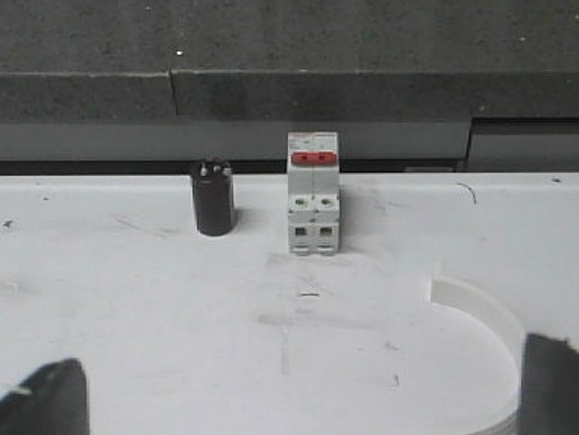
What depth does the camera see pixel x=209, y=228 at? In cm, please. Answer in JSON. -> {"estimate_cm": 54.6}
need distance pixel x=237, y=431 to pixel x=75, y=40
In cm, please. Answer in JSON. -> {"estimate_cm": 33.2}
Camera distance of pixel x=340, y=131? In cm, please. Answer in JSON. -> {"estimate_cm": 58.9}
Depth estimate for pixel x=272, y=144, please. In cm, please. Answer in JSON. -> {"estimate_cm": 59.9}
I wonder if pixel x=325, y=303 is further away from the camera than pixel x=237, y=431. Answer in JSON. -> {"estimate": true}
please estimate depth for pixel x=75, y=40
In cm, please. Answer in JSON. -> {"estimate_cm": 58.1}
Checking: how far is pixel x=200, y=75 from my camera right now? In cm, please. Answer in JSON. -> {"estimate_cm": 54.2}
